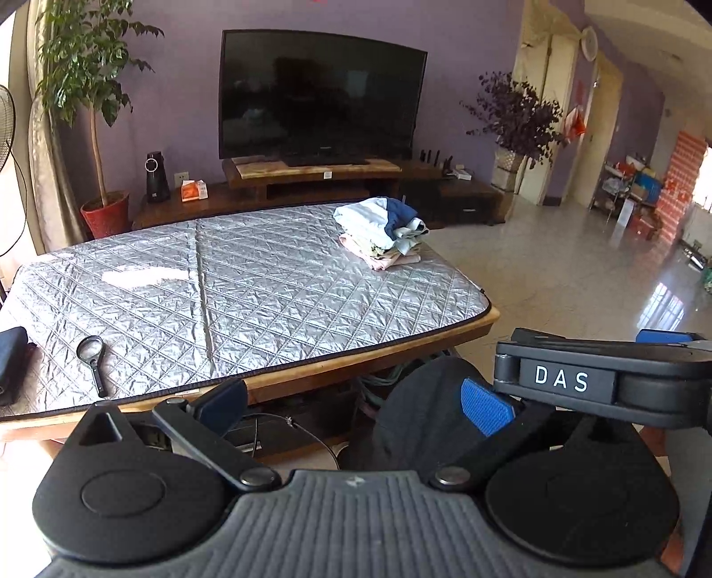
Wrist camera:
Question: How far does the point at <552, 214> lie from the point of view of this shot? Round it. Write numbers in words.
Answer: Nine feet.

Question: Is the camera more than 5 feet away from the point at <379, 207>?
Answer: No.

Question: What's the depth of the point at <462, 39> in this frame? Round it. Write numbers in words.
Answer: Five feet.

